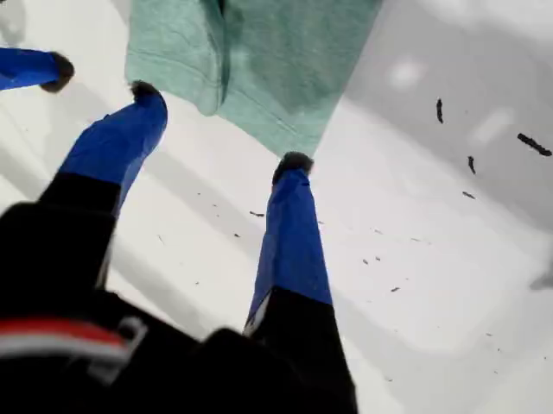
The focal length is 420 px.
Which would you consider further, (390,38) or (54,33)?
(54,33)

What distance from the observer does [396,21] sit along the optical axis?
179 mm

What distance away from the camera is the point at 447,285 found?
24.4cm

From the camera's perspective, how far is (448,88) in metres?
0.184

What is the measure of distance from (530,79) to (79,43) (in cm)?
27.3

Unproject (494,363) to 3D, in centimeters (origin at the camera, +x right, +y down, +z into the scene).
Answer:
(13.3, 9.4, 25.7)

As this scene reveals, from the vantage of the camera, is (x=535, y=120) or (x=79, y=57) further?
(x=79, y=57)

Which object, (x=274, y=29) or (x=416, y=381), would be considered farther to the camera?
(x=416, y=381)

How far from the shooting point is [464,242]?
224mm

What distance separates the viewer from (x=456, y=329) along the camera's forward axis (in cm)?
25.8

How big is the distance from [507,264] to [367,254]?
0.076 m

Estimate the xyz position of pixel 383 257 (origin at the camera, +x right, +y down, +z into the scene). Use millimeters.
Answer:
(67, 31, 259)

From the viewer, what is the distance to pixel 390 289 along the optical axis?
26.9 cm

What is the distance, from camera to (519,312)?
0.230 meters

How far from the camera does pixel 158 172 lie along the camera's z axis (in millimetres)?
331

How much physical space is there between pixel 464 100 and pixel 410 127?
27 mm

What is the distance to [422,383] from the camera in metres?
0.299

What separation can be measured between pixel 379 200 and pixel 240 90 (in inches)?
3.91

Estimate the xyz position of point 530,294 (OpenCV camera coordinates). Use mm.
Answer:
(132, 45, 220)

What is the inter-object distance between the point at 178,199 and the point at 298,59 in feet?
0.557
